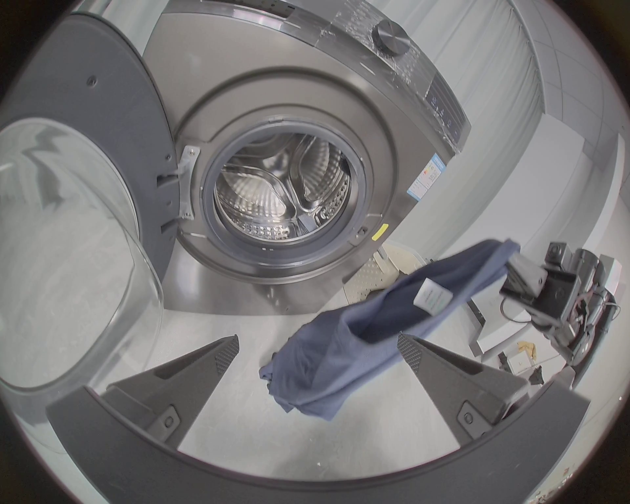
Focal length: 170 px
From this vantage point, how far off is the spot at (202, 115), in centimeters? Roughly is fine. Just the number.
17
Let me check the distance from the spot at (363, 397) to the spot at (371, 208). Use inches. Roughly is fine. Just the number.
28
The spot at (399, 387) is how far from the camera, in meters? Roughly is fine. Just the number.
0.62
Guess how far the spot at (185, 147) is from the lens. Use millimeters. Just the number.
187
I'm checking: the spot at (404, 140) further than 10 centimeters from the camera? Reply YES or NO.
YES
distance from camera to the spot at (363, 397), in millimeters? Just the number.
533
